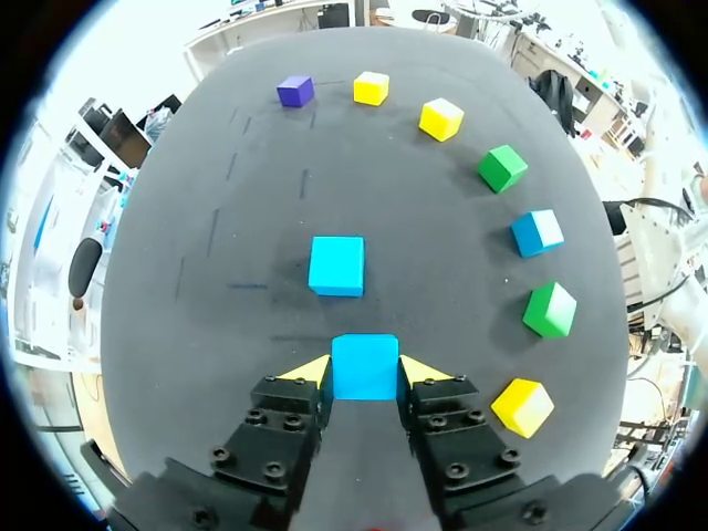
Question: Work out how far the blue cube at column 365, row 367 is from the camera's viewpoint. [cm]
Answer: 10.0 cm

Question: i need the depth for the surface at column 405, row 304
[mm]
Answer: 154 mm

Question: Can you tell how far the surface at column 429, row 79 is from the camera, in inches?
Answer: 9.3 in

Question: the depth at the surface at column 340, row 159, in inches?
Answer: 7.5 in

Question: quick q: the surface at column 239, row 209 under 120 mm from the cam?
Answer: no

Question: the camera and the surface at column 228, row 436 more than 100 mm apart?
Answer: yes

